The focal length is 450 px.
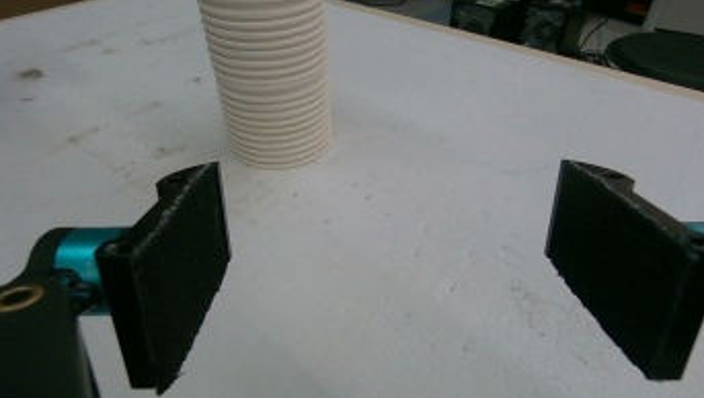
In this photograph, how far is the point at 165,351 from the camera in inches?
3.00

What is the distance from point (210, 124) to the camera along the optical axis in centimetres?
34.1

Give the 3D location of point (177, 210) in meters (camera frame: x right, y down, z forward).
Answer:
(-0.033, 0.002, 0.084)

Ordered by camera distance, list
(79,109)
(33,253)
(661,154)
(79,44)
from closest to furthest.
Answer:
(33,253) < (661,154) < (79,109) < (79,44)

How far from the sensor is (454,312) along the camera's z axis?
20.7 centimetres

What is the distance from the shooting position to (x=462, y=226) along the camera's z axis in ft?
0.829

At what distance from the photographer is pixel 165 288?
0.253 feet

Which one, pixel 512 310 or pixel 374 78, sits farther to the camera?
pixel 374 78

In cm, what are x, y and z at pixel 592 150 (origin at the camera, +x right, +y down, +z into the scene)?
(16.8, -3.4, 31.2)

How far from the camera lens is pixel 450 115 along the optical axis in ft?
1.152

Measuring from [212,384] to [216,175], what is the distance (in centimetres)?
11.1

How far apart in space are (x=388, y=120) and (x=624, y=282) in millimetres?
274

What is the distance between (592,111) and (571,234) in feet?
0.986

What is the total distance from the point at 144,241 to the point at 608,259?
87 mm

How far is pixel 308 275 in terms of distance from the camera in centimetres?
22.4

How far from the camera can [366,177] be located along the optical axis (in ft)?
0.946

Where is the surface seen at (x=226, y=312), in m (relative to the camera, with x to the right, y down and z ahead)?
(-0.058, 0.053, 0.207)

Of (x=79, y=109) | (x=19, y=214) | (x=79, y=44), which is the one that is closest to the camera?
(x=19, y=214)

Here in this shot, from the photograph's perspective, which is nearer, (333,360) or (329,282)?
(333,360)

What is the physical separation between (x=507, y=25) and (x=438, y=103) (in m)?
1.432

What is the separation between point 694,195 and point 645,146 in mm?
56

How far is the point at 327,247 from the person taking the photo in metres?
0.240

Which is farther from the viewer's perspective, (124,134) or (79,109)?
(79,109)
